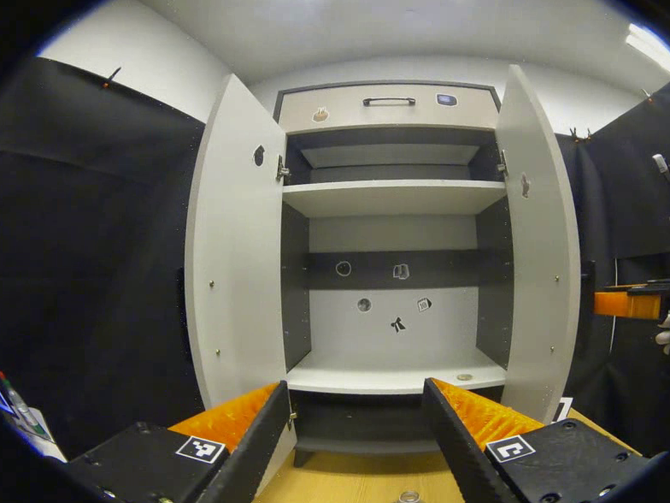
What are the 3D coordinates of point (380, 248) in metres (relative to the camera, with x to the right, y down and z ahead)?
(0.121, -0.009, 0.732)

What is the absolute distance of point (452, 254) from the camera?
2.289ft

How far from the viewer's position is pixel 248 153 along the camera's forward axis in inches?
15.84

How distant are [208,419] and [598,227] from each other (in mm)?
1485

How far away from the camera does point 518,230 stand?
423 mm

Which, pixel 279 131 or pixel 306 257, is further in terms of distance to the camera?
pixel 306 257

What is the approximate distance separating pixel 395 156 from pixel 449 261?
35.3 centimetres

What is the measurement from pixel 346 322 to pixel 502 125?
669mm

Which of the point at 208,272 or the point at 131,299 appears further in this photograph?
the point at 131,299

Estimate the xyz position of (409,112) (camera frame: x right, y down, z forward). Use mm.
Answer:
(149, -338, 503)

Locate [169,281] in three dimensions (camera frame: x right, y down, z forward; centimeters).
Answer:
(-63.7, 11.7, 91.6)

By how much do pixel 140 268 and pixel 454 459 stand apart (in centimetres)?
103.3

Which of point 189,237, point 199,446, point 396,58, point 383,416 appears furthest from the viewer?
point 396,58

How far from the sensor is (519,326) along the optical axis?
0.40 m

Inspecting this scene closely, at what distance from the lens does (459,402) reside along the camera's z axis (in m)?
0.11

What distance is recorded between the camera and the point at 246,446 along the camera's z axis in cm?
7.7

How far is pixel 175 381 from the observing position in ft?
2.76

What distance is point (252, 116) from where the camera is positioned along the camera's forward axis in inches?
15.85

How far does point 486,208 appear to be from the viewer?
60.3cm

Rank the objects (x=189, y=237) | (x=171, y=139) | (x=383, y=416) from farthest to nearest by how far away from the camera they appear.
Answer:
(x=171, y=139) → (x=383, y=416) → (x=189, y=237)

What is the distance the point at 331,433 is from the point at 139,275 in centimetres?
83.2

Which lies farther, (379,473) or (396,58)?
(396,58)

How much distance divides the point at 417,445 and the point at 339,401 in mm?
315
